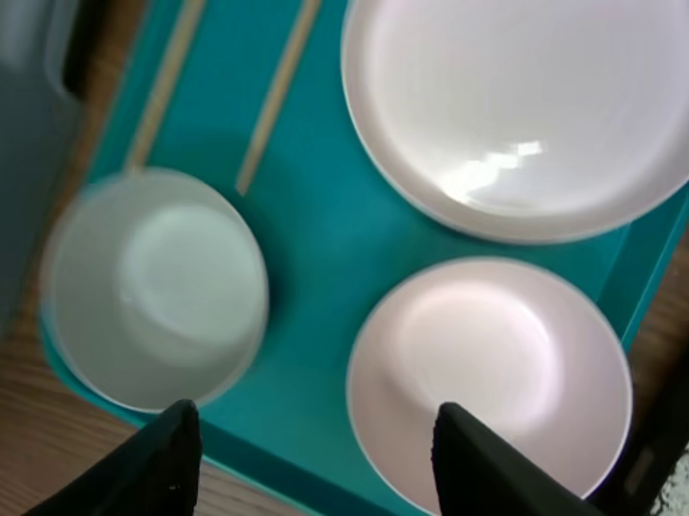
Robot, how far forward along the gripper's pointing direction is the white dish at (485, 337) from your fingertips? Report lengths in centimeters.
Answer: 10.9 centimeters
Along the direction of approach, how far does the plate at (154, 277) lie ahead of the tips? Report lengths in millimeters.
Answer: 147 millimeters
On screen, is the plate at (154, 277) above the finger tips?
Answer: yes
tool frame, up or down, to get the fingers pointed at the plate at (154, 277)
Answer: down
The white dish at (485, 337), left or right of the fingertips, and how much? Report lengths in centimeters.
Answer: right by 7.9 centimeters
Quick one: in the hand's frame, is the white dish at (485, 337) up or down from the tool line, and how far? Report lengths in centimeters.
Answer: down by 5.3 centimeters
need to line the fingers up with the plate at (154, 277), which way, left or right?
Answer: left
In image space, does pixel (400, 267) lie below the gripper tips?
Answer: no
